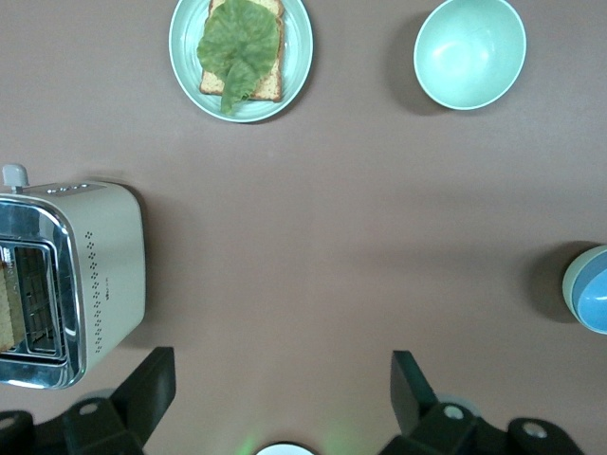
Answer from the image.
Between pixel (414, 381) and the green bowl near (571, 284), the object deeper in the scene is the green bowl near (571, 284).
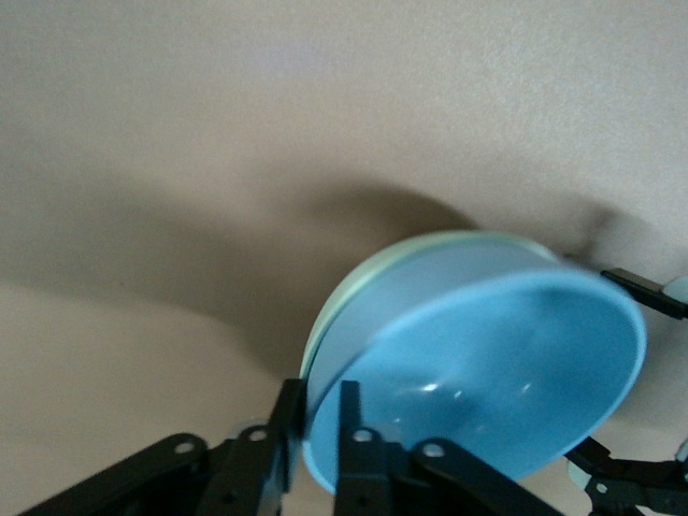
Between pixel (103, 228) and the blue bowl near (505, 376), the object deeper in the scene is the blue bowl near (505, 376).
